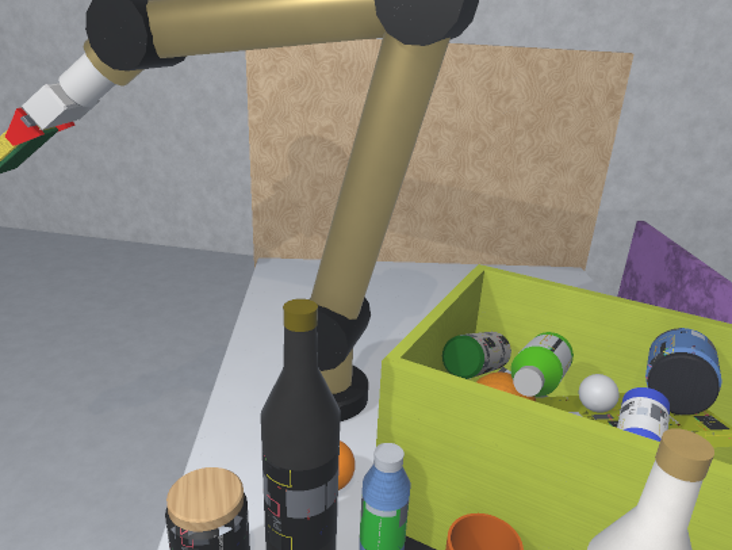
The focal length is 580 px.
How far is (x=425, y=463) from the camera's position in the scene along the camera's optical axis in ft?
1.981

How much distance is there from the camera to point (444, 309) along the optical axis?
69.3cm

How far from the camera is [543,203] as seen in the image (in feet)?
4.414

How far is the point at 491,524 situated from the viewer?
573 mm

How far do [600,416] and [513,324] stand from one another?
20.4 centimetres

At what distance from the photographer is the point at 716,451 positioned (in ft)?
2.422

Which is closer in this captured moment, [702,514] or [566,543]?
[702,514]

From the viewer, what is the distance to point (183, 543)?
522mm

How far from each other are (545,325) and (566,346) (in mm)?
108

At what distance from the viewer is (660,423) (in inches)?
21.74

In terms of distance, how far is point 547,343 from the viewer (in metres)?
0.663

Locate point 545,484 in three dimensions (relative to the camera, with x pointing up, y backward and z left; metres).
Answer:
(-0.197, -0.540, -0.170)

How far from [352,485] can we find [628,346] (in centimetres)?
39.7

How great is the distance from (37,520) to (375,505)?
1406mm

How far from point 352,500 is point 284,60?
2.894ft

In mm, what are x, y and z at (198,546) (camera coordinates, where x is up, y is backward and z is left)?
(-244, -521, 150)

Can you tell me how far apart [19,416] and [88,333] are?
556 mm

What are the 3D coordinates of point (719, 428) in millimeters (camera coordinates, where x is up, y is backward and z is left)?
(-157, -585, -361)

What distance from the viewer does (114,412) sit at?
2.009 metres
